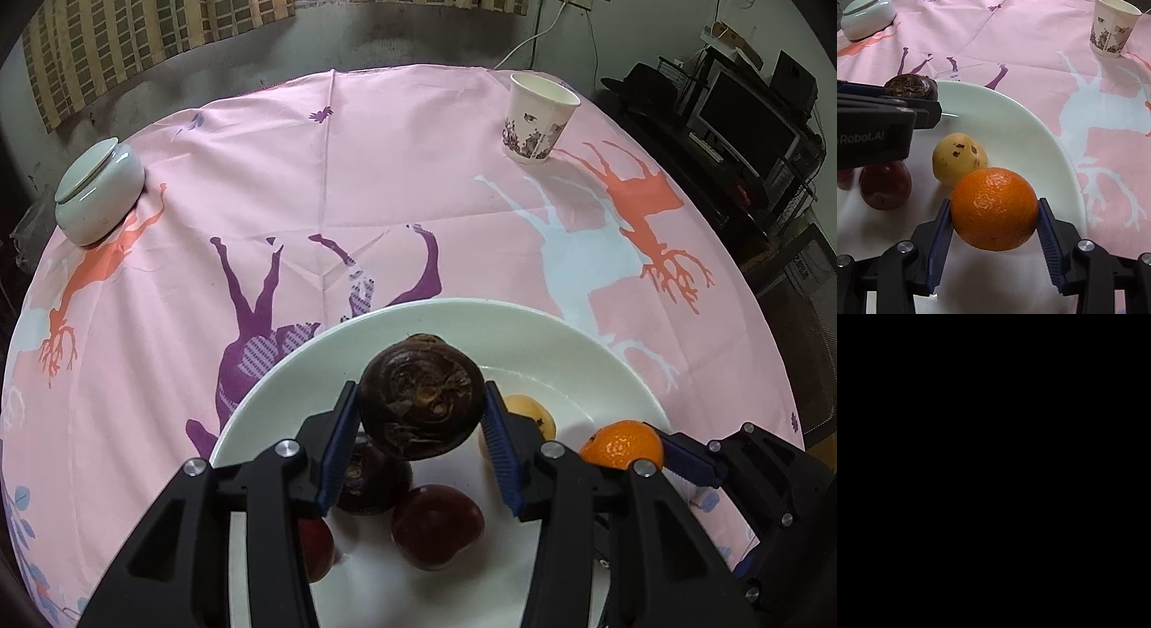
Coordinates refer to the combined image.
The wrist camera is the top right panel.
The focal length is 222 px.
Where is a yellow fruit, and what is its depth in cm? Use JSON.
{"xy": [959, 158], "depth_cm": 13.9}
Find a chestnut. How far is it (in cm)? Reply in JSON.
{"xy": [911, 87], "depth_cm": 13.9}
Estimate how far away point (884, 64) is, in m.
0.295
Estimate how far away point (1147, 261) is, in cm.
6.0
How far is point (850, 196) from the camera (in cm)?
16.2
